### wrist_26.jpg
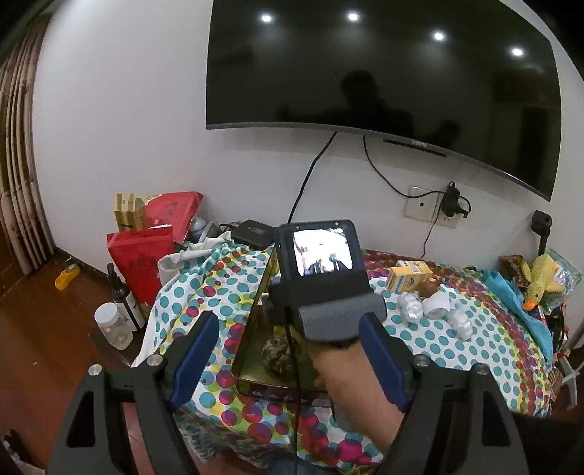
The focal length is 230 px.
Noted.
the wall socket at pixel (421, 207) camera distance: 523 millimetres
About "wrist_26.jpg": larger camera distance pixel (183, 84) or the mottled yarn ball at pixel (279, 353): pixel (183, 84)
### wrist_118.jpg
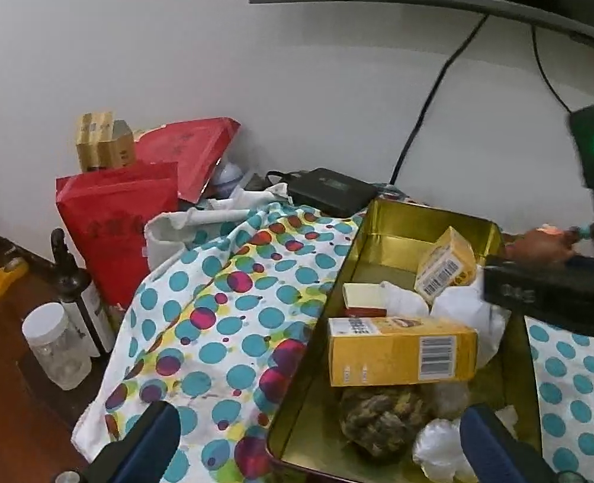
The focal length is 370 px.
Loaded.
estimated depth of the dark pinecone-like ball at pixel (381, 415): 186 millimetres
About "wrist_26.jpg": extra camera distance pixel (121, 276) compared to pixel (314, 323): 298 millimetres
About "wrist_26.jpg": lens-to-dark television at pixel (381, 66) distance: 323 millimetres
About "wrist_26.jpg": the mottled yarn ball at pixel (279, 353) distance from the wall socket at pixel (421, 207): 494 millimetres
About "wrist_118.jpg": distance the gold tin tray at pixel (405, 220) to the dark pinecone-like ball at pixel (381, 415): 281 millimetres
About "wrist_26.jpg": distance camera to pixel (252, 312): 332 millimetres
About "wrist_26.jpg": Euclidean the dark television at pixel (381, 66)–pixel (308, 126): 202 millimetres
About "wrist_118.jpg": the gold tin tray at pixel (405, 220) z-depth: 423 millimetres
